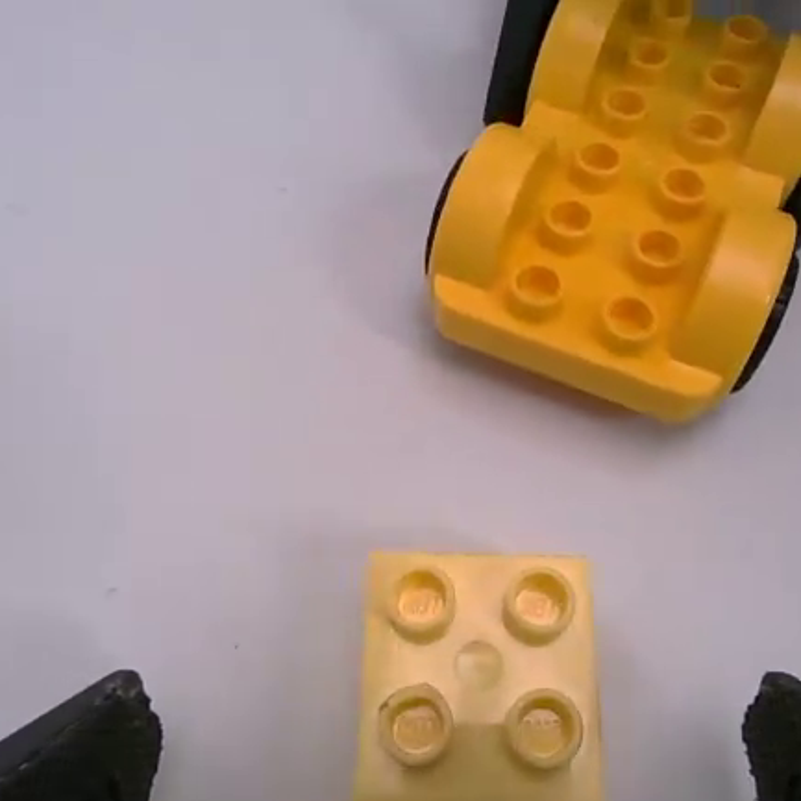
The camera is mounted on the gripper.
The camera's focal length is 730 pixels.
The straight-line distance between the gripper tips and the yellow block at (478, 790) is 1.0cm.
